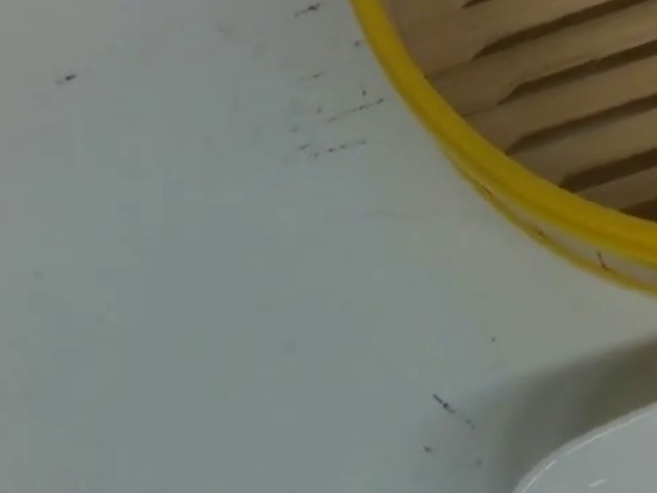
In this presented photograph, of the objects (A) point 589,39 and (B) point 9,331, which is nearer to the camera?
(A) point 589,39

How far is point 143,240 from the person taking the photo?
1.271ft

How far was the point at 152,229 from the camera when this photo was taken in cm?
38.7

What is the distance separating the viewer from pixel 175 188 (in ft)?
1.271

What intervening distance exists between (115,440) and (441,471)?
10.1 cm

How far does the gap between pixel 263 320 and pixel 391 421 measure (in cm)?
5.0

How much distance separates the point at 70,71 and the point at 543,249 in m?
0.164

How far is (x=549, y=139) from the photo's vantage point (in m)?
0.313

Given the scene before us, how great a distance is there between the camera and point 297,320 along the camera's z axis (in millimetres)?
367

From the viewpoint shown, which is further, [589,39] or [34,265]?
[34,265]

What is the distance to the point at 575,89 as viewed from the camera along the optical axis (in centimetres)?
31.3

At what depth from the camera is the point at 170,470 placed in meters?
0.370

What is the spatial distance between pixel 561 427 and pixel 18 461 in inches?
6.58

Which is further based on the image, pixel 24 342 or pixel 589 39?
pixel 24 342

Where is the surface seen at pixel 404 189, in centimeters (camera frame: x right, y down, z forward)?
(2.2, -1.6, 36.4)

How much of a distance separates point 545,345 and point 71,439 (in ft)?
0.482

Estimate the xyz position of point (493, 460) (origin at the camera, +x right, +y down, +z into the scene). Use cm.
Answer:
(4.6, 5.9, 34.0)

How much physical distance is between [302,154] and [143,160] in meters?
0.052

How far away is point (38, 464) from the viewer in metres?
0.384

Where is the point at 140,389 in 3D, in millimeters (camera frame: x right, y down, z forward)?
(-56, 43, 378)

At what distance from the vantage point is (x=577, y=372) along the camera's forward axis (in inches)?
13.30
